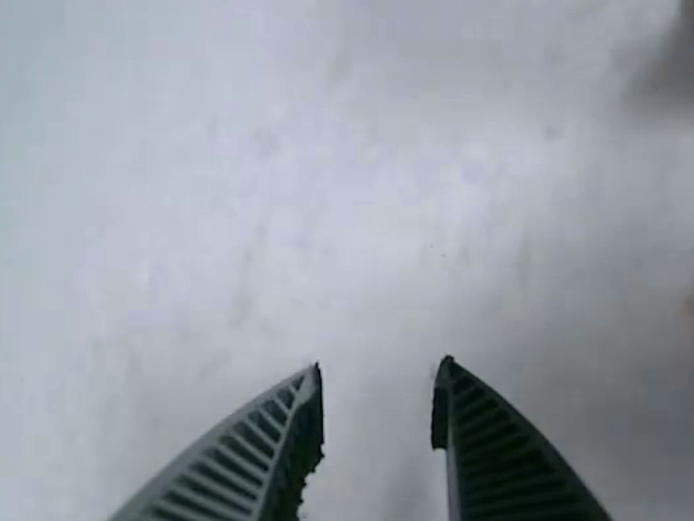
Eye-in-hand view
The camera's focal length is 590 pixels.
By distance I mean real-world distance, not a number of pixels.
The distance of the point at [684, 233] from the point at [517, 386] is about fifty-five millimetres.
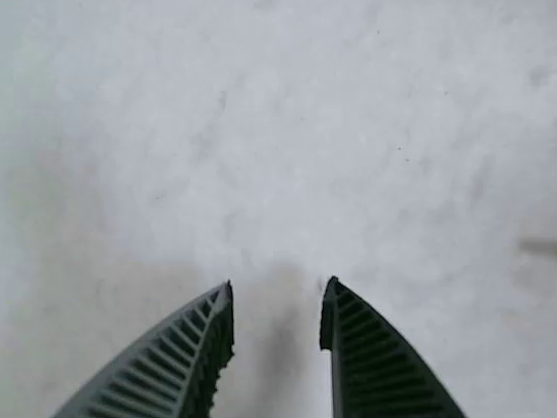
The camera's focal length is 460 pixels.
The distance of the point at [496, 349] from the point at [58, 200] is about one hundred forty-seven millimetres.
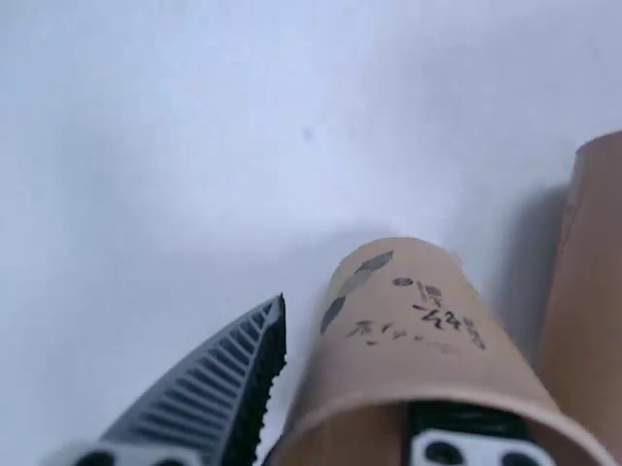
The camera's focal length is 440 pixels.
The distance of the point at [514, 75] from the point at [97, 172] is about one hundred eighty-seven millimetres.
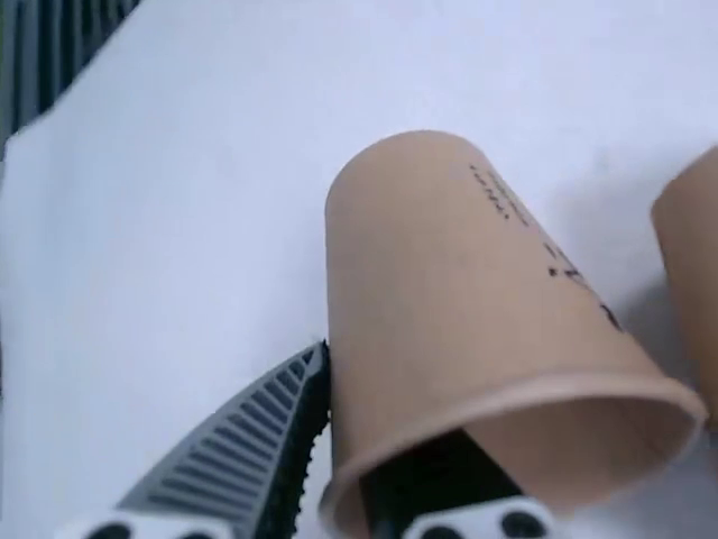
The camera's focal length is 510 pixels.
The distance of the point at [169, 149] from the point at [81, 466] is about one hundred ninety-five millimetres.
